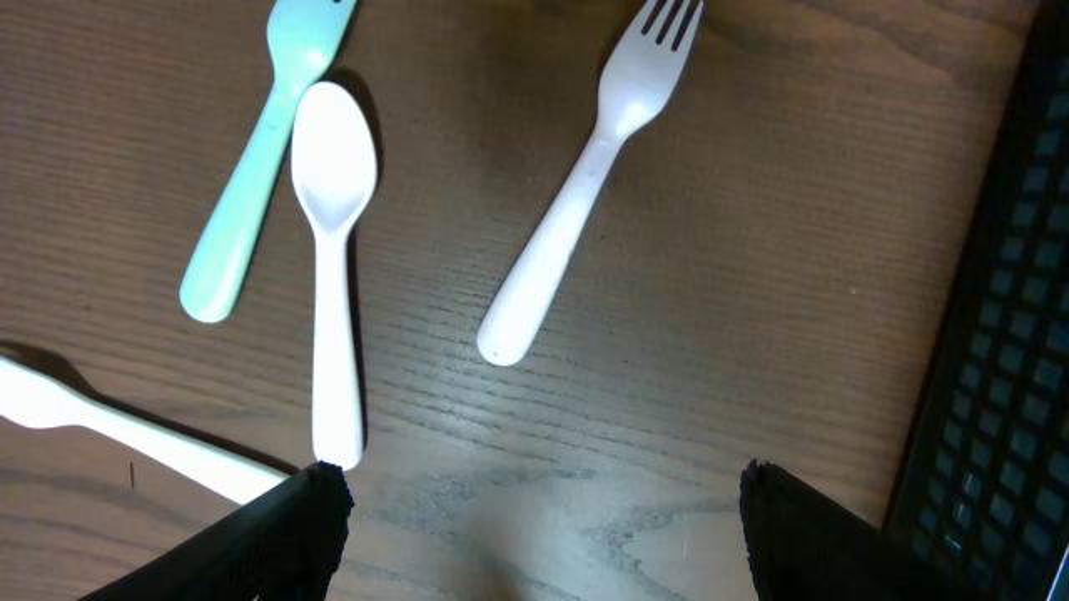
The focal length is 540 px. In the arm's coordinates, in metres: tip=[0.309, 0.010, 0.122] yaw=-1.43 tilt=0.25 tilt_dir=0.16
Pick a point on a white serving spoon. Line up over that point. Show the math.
White serving spoon: pixel (336, 167)
Going straight down, the gripper lands at: (538, 319)
Offset right in the image ≈ -0.077 m
Offset up in the image ≈ 0.059 m
Image right, in the arm's axes = (cos(yaw), sin(yaw)) = (cos(-1.43), sin(-1.43)) = (0.140, -0.990)
Image up, in the arm's axes = (-sin(yaw), cos(yaw)) = (0.990, 0.140)
Move = offset right × image right + offset up × image up = -0.077 × (0.140, -0.990) + 0.059 × (0.990, 0.140) = (0.048, 0.084) m
Target = tip + move = (0.309, 0.010) + (0.048, 0.084) = (0.357, 0.094) m
Length of the move = √(0.048² + 0.084²) = 0.097 m
Lined up already (within 0.02 m)? 0.097 ≥ 0.02, so no
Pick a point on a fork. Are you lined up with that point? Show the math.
Fork: pixel (643, 67)
Going straight down, the gripper lands at: (538, 319)
Offset right in the image ≈ 0.037 m
Offset up in the image ≈ 0.096 m
Image right, in the arm's axes = (cos(yaw), sin(yaw)) = (cos(-1.43), sin(-1.43)) = (0.140, -0.990)
Image up, in the arm's axes = (-sin(yaw), cos(yaw)) = (0.990, 0.140)
Move = offset right × image right + offset up × image up = 0.037 × (0.140, -0.990) + 0.096 × (0.990, 0.140) = (0.100, -0.023) m
Target = tip + move = (0.309, 0.010) + (0.100, -0.023) = (0.409, -0.013) m
Length of the move = √(0.100² + (-0.023)²) = 0.103 m
Lined up (within 0.02 m)? 0.103 ≥ 0.02, so no
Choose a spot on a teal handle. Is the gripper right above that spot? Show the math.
Teal handle: pixel (217, 267)
Going straight down, the gripper lands at: (538, 319)
Offset right in the image ≈ -0.129 m
Offset up in the image ≈ 0.020 m
Image right, in the arm's axes = (cos(yaw), sin(yaw)) = (cos(-1.43), sin(-1.43)) = (0.140, -0.990)
Image up, in the arm's axes = (-sin(yaw), cos(yaw)) = (0.990, 0.140)
Move = offset right × image right + offset up × image up = -0.129 × (0.140, -0.990) + 0.020 × (0.990, 0.140) = (0.002, 0.131) m
Target = tip + move = (0.309, 0.010) + (0.002, 0.131) = (0.311, 0.141) m
Length of the move = √(0.002² + 0.131²) = 0.131 m
Lined up (within 0.02 m)? 0.131 ≥ 0.02, so no
